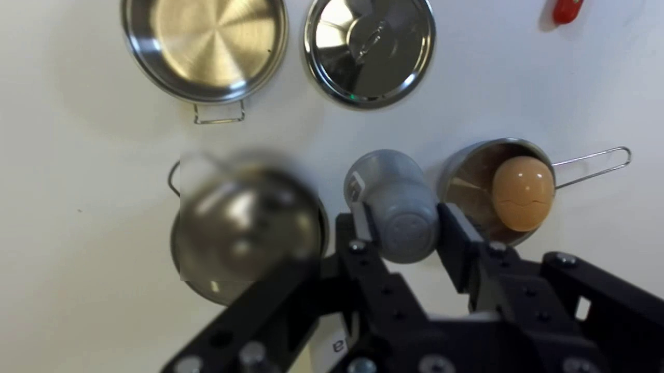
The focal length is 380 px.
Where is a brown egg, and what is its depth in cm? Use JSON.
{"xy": [523, 192], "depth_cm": 28.9}
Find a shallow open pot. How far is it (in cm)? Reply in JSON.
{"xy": [212, 46], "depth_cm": 25.5}
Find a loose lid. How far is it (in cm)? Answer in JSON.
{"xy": [370, 52], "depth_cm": 28.2}
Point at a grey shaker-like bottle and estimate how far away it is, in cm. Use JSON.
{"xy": [386, 173], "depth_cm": 17.4}
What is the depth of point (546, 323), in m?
0.087
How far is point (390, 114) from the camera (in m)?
0.300
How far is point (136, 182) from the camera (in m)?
0.290
